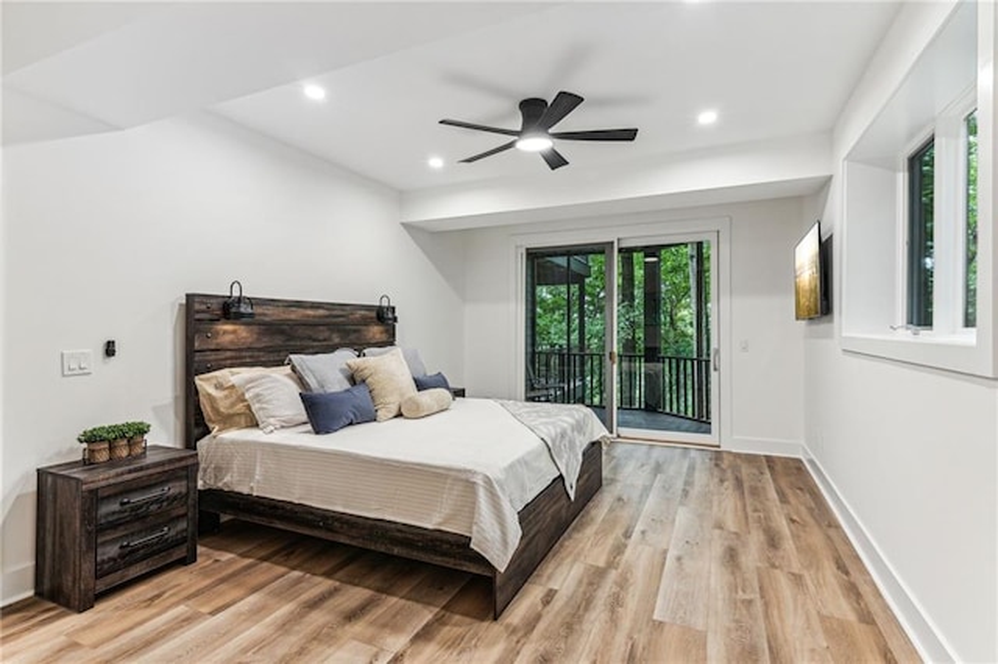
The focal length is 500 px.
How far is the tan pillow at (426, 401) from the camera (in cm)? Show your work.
Endpoints: (400, 410), (452, 395)
Real span ≈ 38.3 cm
Span in pixels = √((452 - 400)² + (410 - 395)²) = 54 px
Distance = focal length × real span / span in pixels = 500 × 38.3 / 54 = 354.6 cm
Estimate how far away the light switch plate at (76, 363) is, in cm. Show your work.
Endpoints: (61, 363), (92, 363)
Real span ≈ 16.1 cm
Span in pixels = 92 - 61 = 31 px
Distance = focal length × real span / span in pixels = 500 × 16.1 / 31 = 259.7 cm
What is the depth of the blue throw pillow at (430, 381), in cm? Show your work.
Endpoints: (414, 381), (448, 381)
Real span ≈ 28.0 cm
Span in pixels = 448 - 414 = 34 px
Distance = focal length × real span / span in pixels = 500 × 28.0 / 34 = 411.8 cm
